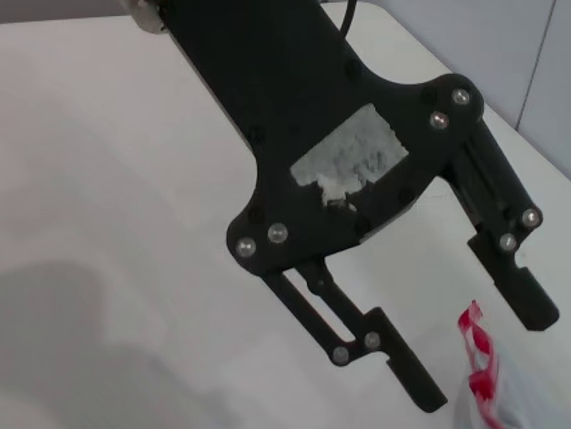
Q1. How far away from the viewer does the point at (418, 69) sit? Roughly is fine. Tell me briefly.
A1. Roughly 738mm from the viewpoint.

Q2. Estimate how far from the lens the point at (117, 357) is. Roughly is fine. Tell me briefly.
A2. The point at (117, 357) sits about 444mm away.

Q3. What is the depth value of the point at (18, 390)? Roughly is fine. Tell me briefly.
A3. 423mm or so.

Q4. Of the point at (173, 50) and the point at (296, 14), which has the smaller depth? Tell me briefly.
A4. That's the point at (296, 14).

Q5. What distance is the point at (291, 227) from the camera at? Roughly is fine. Tell me briefly.
A5. Approximately 248mm.

Q6. What distance separates the point at (200, 178) from the camera? Roughly is fine. Tell me briefly.
A6. 575mm from the camera.

